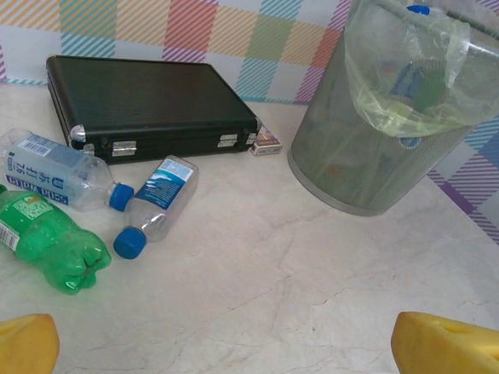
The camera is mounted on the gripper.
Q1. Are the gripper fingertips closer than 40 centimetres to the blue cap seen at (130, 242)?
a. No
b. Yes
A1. b

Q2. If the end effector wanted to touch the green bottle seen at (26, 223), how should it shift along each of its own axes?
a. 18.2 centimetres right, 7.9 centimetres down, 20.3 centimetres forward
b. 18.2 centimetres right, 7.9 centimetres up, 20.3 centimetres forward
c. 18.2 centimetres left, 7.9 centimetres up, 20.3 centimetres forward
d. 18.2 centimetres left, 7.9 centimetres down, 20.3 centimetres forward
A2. d

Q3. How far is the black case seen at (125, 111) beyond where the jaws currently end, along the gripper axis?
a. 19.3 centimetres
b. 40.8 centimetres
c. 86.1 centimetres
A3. b

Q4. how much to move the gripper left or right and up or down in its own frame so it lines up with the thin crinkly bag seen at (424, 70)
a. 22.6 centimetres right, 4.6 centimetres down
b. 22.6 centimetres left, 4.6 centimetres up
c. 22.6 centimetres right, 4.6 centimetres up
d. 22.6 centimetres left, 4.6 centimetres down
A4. c

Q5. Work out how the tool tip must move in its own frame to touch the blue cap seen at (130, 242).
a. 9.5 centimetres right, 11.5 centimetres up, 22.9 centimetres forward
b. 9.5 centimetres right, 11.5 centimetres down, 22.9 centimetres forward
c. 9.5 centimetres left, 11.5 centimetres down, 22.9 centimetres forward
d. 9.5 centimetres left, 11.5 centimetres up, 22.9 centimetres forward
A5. c

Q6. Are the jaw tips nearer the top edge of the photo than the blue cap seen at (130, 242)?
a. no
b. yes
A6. a

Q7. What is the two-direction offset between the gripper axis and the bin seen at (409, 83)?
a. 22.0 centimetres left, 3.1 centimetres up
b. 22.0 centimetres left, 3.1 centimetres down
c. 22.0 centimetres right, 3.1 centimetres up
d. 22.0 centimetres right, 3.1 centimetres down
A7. c

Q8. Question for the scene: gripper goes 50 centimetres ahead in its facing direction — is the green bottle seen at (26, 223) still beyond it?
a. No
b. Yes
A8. a

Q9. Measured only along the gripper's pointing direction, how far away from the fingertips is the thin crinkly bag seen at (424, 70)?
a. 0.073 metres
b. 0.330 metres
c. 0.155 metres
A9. b

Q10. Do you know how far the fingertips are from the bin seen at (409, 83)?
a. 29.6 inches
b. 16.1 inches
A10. b

